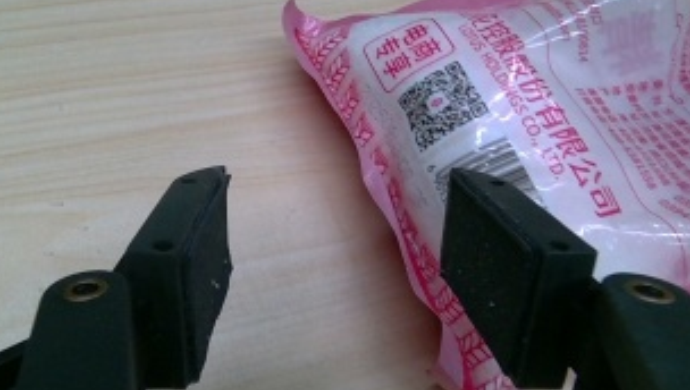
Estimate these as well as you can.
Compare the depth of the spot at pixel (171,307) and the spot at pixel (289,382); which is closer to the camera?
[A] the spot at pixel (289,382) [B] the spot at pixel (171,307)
[B] the spot at pixel (171,307)

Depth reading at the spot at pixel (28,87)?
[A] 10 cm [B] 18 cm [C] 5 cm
[B] 18 cm

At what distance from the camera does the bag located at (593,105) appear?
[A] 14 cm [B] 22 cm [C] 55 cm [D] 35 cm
[A] 14 cm

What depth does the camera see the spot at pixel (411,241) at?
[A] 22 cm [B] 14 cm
[B] 14 cm

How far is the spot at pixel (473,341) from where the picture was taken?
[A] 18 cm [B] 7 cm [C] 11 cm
[C] 11 cm

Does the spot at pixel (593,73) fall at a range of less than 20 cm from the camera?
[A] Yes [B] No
[A] Yes

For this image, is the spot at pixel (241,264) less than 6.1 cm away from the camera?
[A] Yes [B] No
[B] No

